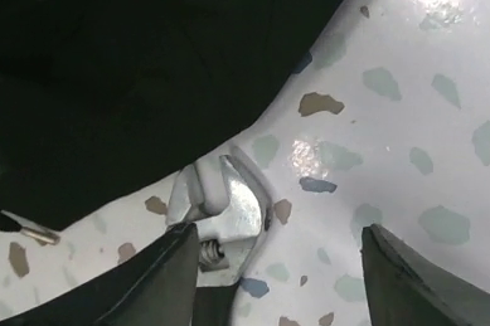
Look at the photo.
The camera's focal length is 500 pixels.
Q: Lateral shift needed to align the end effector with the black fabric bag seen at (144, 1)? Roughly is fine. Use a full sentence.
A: For the fingers to line up with the black fabric bag seen at (144, 1), the hand should shift 61 mm left.
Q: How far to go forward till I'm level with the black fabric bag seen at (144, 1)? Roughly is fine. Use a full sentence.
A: For the fingertips to be even with the black fabric bag seen at (144, 1), the arm must advance 122 mm.
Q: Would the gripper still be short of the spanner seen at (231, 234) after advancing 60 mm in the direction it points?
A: nope
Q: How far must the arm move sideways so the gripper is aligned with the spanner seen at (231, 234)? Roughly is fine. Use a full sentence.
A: The side offset from the fingertips to the spanner seen at (231, 234) works out to 21 mm left.
